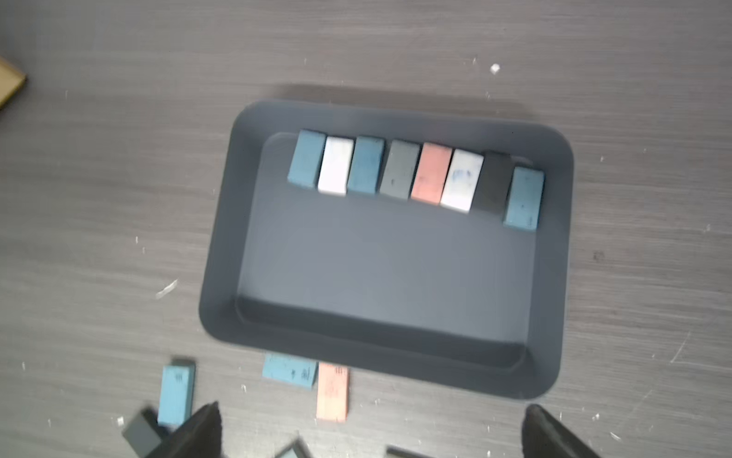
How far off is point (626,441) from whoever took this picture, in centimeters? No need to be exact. about 22 cm
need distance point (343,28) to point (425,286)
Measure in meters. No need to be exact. about 0.25 m
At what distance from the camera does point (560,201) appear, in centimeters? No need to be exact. about 24 cm
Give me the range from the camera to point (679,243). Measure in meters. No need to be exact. about 0.24 m
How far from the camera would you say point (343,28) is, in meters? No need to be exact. about 0.32 m
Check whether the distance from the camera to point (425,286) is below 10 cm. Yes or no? no
